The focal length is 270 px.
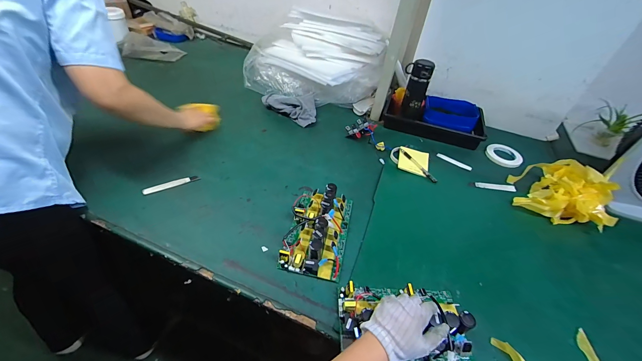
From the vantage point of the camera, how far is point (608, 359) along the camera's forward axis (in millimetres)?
521

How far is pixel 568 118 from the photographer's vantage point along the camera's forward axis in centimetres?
123.4

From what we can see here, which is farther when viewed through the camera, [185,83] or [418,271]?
[185,83]

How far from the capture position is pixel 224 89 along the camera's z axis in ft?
3.766

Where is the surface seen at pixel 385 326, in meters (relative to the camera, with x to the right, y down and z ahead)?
(0.104, 0.236, 0.441)

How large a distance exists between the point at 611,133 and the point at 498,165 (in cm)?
55.7

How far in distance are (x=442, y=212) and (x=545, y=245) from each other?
0.273 metres

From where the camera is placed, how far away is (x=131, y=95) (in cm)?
64.4

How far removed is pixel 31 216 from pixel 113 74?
45.9cm

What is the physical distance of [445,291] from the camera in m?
0.587

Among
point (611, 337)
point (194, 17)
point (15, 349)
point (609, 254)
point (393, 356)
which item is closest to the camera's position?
point (393, 356)

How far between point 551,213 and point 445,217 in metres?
0.314

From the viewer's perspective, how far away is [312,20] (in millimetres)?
1100

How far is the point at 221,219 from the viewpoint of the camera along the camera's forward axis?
0.693m

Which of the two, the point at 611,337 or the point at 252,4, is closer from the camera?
the point at 611,337

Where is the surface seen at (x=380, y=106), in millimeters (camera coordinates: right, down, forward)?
(229, -288, 1052)

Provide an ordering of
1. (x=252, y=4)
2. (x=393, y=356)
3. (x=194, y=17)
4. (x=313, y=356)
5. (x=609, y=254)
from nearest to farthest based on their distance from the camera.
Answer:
(x=393, y=356) < (x=609, y=254) < (x=313, y=356) < (x=252, y=4) < (x=194, y=17)

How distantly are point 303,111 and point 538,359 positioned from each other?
91.7cm

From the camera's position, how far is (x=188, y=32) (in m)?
1.577

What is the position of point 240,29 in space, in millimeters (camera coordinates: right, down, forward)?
(-461, -865, 1552)

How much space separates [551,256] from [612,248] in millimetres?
165

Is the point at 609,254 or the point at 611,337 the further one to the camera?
the point at 609,254

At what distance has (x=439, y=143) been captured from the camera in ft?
3.288
